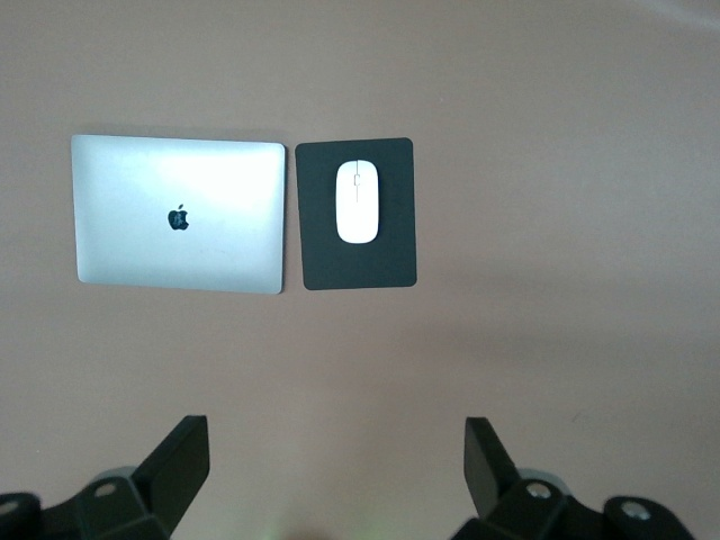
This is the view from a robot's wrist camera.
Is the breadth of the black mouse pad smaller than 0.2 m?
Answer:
Yes
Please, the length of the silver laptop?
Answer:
0.303 m
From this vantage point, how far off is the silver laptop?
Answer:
0.617 m
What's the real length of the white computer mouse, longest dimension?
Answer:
0.114 m
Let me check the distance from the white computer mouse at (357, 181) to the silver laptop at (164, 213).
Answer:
0.277 m
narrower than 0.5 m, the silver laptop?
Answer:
Yes
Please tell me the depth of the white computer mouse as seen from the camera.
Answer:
0.598 m
